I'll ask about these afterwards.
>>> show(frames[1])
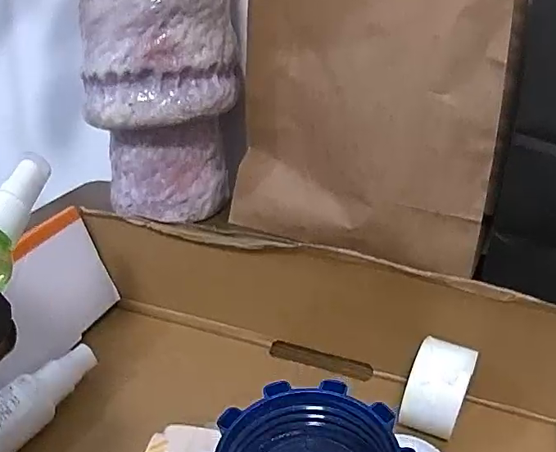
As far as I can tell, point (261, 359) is 269 mm from the camera.
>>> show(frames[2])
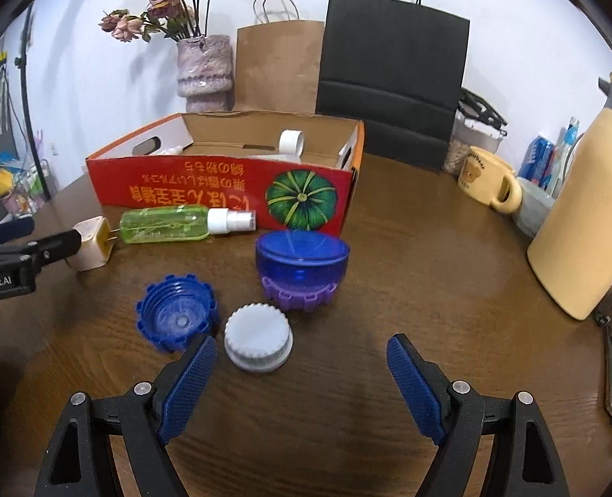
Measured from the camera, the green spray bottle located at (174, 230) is 195 mm away.
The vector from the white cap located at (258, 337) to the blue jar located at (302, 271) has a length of 46 mm.
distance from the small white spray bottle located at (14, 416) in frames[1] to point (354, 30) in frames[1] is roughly 312 mm
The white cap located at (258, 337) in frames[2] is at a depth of 131 mm.
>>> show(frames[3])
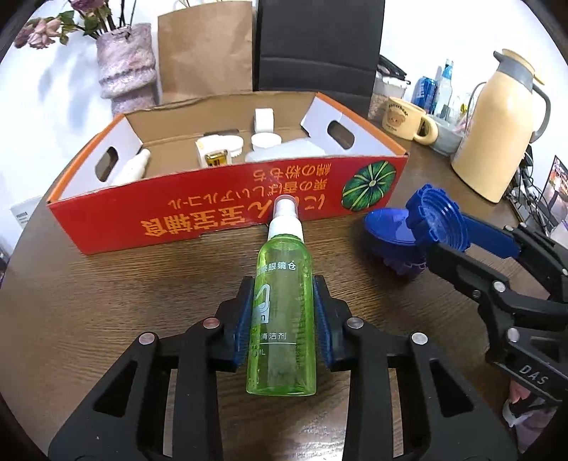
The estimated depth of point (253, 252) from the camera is 174 mm.
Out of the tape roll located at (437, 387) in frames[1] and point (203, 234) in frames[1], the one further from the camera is point (203, 234) in frames[1].
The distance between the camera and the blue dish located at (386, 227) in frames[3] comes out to 168 mm.
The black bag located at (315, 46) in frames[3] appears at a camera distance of 314 mm.
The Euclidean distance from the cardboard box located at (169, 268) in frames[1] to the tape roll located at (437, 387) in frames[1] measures 165 mm.
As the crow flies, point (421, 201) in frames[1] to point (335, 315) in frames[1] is 127 mm.
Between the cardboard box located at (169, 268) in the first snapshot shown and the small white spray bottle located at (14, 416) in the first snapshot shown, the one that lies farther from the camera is the cardboard box.
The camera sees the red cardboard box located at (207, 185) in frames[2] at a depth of 210 mm.
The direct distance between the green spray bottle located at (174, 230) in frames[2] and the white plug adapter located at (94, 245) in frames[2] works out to 79 mm.
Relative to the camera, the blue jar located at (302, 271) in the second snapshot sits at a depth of 150 mm.
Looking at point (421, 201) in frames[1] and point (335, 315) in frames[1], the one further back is point (421, 201) in frames[1].
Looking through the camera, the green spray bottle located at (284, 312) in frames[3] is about 93 mm away.
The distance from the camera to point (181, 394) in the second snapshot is 68 mm.
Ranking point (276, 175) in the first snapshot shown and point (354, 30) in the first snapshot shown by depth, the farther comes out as point (276, 175) in the first snapshot shown.
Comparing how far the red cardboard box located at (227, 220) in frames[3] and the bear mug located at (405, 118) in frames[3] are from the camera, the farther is the bear mug.
